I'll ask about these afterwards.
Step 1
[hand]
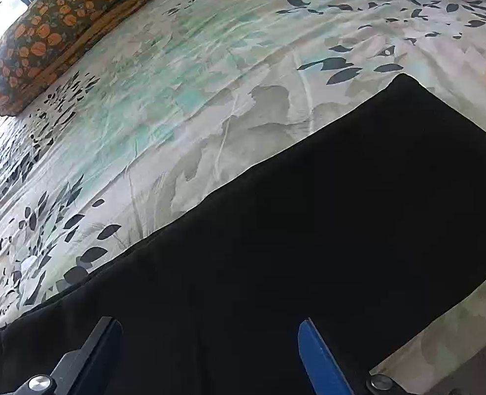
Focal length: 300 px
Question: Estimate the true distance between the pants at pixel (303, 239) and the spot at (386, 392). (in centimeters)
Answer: around 11.7 centimetres

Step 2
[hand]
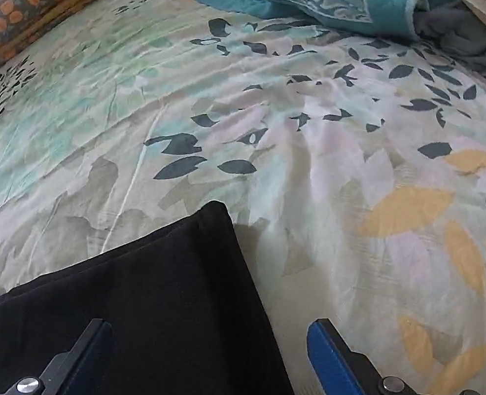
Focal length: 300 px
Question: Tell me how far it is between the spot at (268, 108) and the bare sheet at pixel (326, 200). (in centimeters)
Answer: around 9.7 centimetres

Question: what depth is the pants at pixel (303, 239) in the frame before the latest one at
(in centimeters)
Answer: around 17.8 centimetres

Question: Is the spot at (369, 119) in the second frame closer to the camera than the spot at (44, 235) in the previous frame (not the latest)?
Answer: yep

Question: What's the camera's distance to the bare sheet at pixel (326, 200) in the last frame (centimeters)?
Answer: around 16.7 centimetres

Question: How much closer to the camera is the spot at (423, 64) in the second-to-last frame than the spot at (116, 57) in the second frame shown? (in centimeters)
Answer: 18.4 centimetres

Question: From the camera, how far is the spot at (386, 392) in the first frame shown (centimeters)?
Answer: around 6.4 centimetres

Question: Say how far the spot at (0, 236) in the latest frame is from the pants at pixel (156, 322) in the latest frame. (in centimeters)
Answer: around 23.1 centimetres

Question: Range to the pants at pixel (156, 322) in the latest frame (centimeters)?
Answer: around 13.3 centimetres

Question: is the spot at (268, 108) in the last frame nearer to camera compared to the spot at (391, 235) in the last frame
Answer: nope

